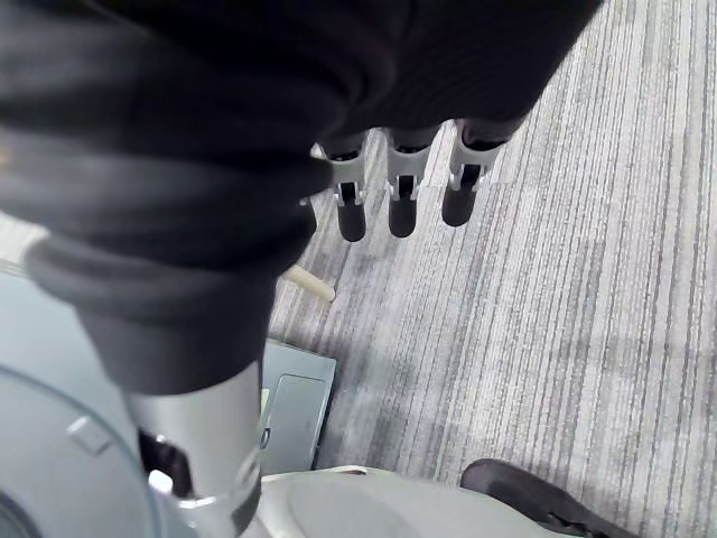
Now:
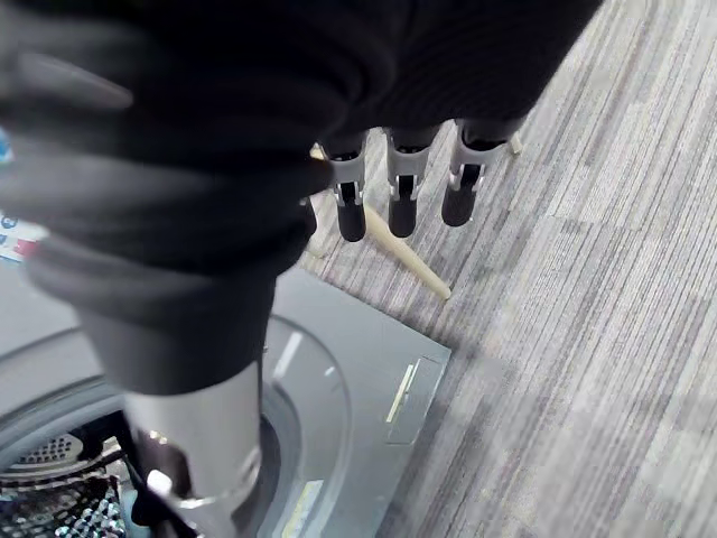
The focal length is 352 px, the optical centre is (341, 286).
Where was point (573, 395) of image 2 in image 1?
[476, 386]
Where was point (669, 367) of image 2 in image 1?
[575, 329]
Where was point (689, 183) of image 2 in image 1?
[557, 121]
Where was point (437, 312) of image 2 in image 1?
[323, 318]
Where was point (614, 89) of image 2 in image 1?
hidden
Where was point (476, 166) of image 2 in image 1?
on the gripper
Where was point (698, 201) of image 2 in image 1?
[569, 138]
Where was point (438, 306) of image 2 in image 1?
[324, 311]
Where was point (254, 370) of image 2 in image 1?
on the gripper
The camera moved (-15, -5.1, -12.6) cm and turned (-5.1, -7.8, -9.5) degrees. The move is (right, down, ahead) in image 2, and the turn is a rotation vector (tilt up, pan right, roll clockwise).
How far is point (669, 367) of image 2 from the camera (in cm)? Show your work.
Same point in image 1: (575, 329)
Lens distortion: small
With the camera's turn undone = (575, 329) rotated by (5.1, 7.8, 9.5) degrees = (638, 346)
Disparity in x = 638 − 669 = -31 px
Pixels from centre = 638 − 341 = 297 px
Depth = (focal length × move right − pixels from centre × move ahead) ÷ disparity = (352 × (-15) − 297 × (-12.6)) ÷ (-31) = (-5280 − (-3742.2)) ÷ (-31) = -1537.8 ÷ (-31) = 49.6 cm
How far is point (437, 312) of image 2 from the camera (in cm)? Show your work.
Same point in image 1: (323, 318)
Lens distortion: small
With the camera's turn undone = (323, 318) rotated by (5.1, 7.8, 9.5) degrees = (368, 287)
Disparity in x = 368 − 437 = -69 px
Pixels from centre = 368 − 341 = 27 px
Depth = (focal length × move right − pixels from centre × move ahead) ÷ disparity = (352 × (-15) − 27 × (-12.6)) ÷ (-69) = (-5280 − (-340.2)) ÷ (-69) = -4939.8 ÷ (-69) = 71.6 cm
